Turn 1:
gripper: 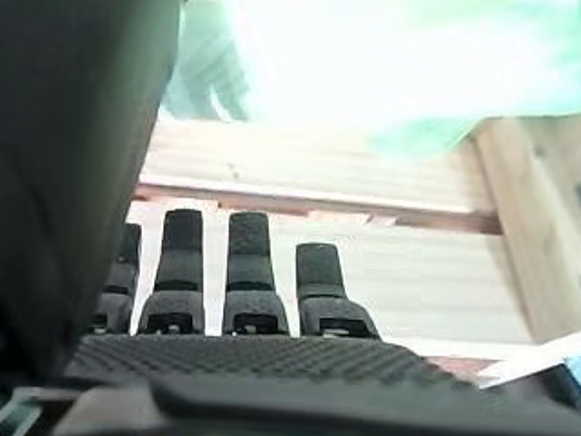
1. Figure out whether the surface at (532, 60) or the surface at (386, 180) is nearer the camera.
The surface at (532, 60).
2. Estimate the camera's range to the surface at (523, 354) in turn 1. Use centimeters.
29.9 cm.
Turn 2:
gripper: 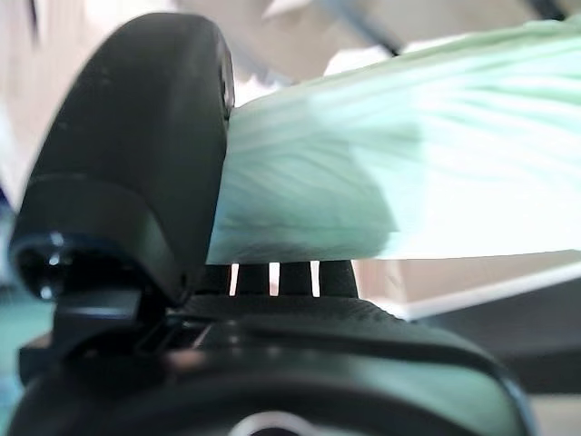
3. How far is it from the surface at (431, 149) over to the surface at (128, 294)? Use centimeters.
9.7 cm.
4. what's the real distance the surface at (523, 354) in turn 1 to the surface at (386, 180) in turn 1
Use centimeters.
10.8 cm.
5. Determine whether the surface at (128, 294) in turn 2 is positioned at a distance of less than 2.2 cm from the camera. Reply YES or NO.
NO.
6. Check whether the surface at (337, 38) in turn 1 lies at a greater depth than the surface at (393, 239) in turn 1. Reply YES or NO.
NO.
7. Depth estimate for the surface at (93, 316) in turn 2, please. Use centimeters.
5.0 cm.
